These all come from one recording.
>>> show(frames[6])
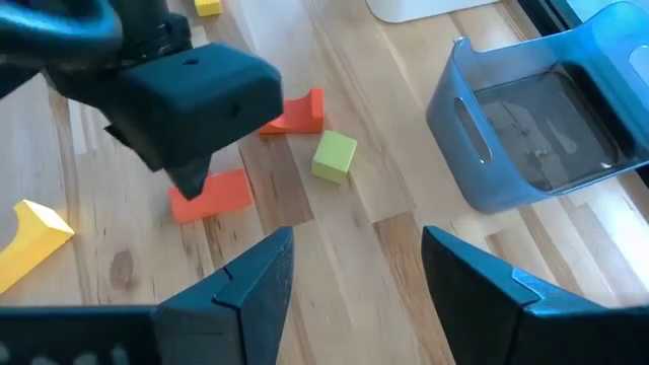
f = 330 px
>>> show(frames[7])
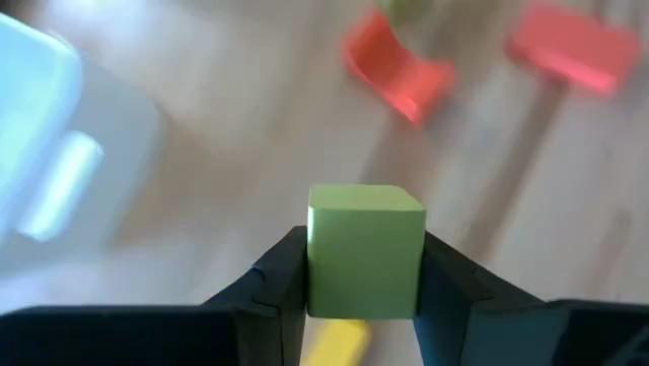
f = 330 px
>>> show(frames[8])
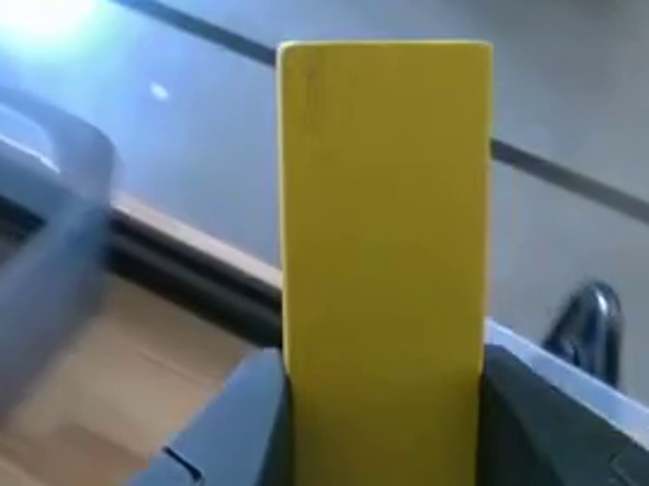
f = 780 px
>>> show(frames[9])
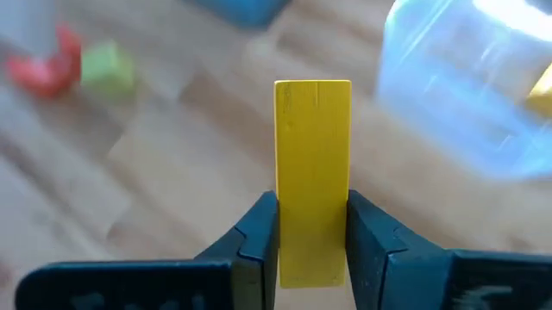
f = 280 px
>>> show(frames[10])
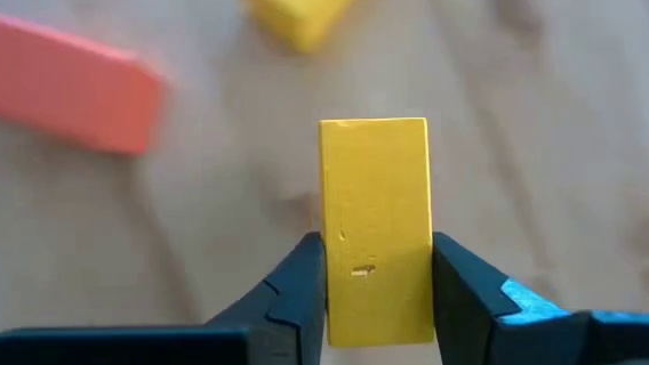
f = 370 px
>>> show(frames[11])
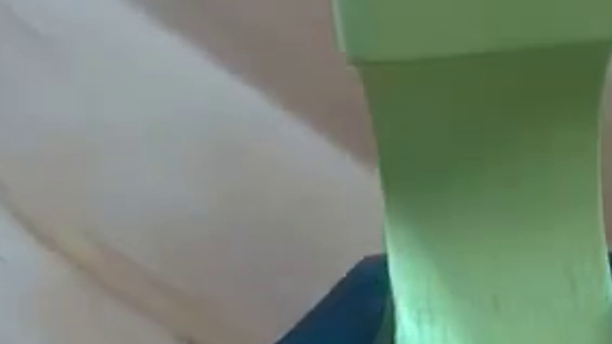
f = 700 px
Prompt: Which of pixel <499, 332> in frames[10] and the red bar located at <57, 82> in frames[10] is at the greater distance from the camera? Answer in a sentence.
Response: Of pixel <499, 332> in frames[10] and the red bar located at <57, 82> in frames[10], the camera is farther from the red bar located at <57, 82> in frames[10].

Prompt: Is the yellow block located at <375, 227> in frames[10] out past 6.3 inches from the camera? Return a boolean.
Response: false

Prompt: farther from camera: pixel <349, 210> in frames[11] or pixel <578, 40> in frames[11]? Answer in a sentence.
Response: Of pixel <349, 210> in frames[11] and pixel <578, 40> in frames[11], the one sitting further away is pixel <349, 210> in frames[11].

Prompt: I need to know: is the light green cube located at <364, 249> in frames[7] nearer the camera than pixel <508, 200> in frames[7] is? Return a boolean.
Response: true

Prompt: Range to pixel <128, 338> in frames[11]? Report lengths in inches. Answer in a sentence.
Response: Measured from the camera, pixel <128, 338> in frames[11] is 6.1 inches away.

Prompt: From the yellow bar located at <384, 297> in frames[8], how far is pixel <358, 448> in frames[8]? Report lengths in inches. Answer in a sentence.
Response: The actual distance between the yellow bar located at <384, 297> in frames[8] and pixel <358, 448> in frames[8] is close to 0.8 inches.

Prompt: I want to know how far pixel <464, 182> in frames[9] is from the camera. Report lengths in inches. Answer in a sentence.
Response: The range from the camera to pixel <464, 182> in frames[9] is 8.2 inches.

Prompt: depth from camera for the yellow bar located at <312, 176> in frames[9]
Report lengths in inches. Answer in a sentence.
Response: From the lens, the yellow bar located at <312, 176> in frames[9] is about 3.7 inches away.

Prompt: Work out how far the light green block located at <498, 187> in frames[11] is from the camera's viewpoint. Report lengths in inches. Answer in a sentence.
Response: The range from the camera to the light green block located at <498, 187> in frames[11] is 3.4 inches.

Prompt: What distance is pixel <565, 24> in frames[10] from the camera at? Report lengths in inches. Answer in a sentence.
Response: The estimated depth of pixel <565, 24> in frames[10] from the camera is 5.5 inches.

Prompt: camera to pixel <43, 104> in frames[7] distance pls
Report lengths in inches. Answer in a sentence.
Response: The z-distance from the camera to pixel <43, 104> in frames[7] is 9.7 inches.

